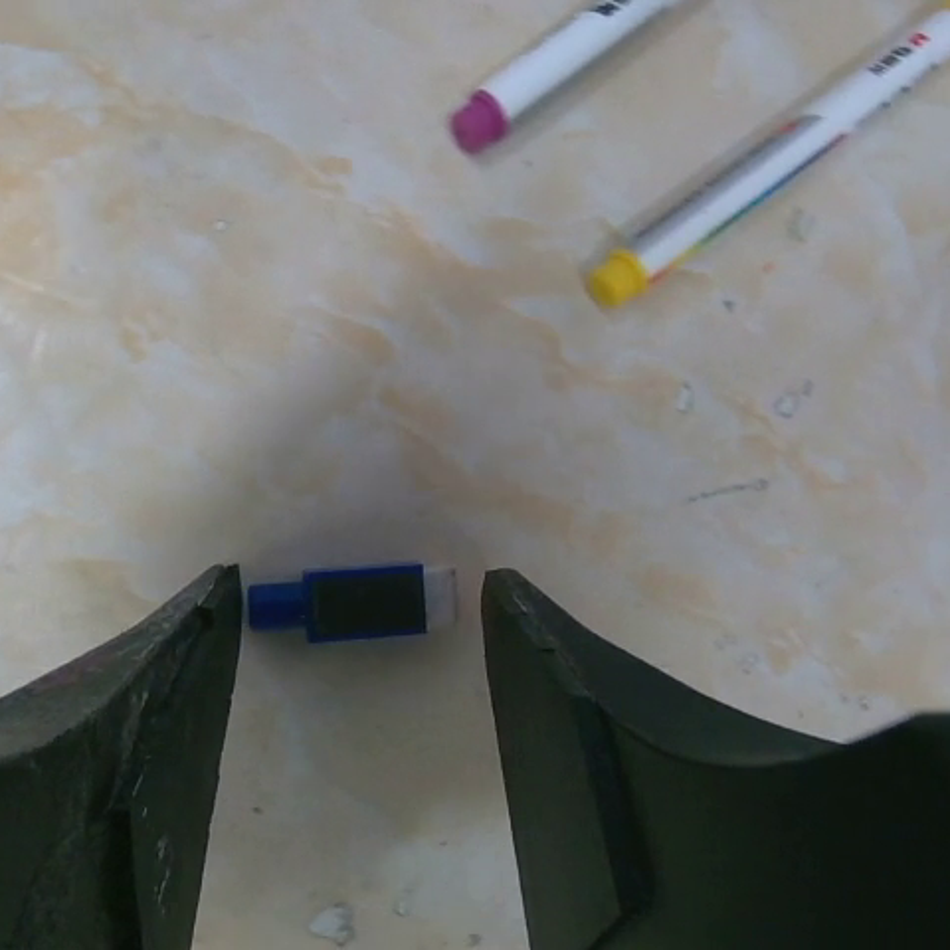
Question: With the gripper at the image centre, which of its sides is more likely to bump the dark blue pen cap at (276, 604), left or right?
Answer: Left

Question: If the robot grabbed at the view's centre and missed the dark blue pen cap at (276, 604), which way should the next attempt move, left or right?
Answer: Left

